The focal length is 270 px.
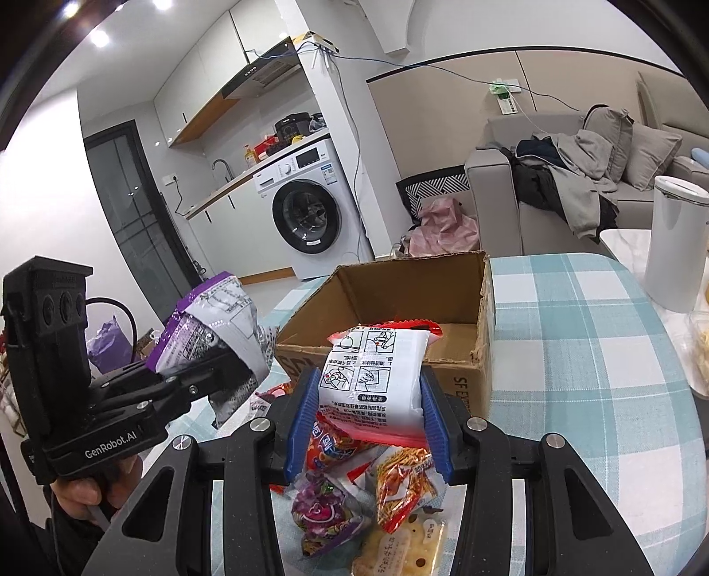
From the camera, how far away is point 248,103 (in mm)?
2184

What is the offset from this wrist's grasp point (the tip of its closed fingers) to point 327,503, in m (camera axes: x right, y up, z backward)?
(-0.029, -0.104, -0.025)

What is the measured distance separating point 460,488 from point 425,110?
2475mm

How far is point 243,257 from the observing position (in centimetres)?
250.5

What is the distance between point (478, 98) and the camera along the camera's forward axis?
1.590 meters

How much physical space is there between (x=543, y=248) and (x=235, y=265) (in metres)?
2.716

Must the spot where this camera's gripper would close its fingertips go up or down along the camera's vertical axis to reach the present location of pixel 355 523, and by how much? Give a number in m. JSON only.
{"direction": "down", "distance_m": 0.106}

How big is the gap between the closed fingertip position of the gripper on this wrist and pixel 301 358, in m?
0.120

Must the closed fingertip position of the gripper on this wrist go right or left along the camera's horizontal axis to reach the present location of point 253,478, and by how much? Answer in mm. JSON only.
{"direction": "left", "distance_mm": 29}

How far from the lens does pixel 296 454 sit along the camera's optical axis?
0.069 meters

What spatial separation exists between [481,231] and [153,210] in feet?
9.892

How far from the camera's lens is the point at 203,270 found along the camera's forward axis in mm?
2705

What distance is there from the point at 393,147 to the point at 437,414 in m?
2.509

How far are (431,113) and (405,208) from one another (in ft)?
2.964

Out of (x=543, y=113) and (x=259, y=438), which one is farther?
(x=543, y=113)

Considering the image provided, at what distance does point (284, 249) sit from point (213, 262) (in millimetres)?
1151

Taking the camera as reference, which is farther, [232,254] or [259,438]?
[232,254]

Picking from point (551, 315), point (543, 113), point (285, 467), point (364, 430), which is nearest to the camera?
point (285, 467)

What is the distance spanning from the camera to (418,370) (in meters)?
0.106

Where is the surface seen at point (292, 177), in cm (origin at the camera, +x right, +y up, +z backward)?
(-51.4, 89.4, -168.5)

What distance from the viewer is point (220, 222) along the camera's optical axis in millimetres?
2331

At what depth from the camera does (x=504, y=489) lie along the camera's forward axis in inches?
1.85

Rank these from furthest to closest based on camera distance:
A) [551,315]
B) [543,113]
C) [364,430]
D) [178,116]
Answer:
[178,116]
[543,113]
[551,315]
[364,430]

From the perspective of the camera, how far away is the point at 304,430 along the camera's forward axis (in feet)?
0.264

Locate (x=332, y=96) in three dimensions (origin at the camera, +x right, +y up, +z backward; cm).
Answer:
(-21.5, 129.6, -130.2)

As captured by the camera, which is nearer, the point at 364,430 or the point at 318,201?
the point at 364,430

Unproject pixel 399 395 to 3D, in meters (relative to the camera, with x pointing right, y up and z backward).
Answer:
(0.012, -0.033, -0.097)
